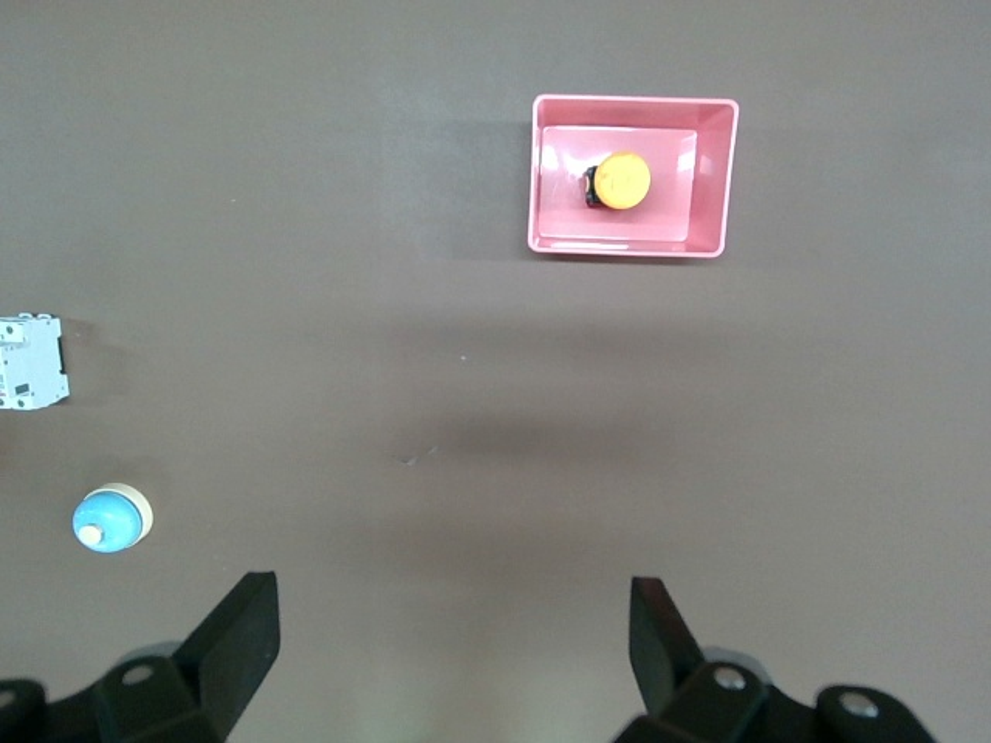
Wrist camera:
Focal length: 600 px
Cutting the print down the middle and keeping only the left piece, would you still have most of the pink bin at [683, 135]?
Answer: no
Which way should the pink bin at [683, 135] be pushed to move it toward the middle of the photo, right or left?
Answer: left
